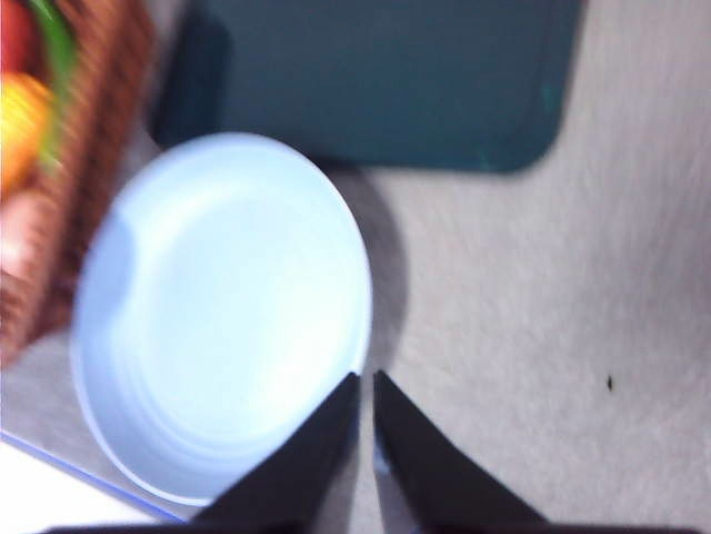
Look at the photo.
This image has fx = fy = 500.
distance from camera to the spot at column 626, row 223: 22.0 cm
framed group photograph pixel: No framed group photograph in view
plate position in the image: column 222, row 323
